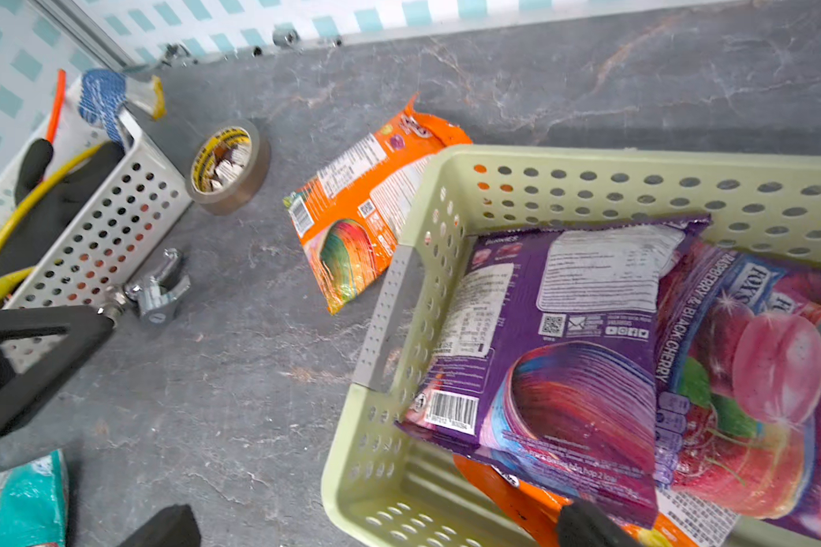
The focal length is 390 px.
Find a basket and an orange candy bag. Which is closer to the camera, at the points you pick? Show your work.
Basket: at (436, 510), depth ≈ 25.2 cm
Orange candy bag: at (351, 207), depth ≈ 31.7 cm
Comparison: 25.2 < 31.7
Closer: basket
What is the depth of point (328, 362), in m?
0.32
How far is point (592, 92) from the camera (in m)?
0.30
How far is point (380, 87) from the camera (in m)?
0.39
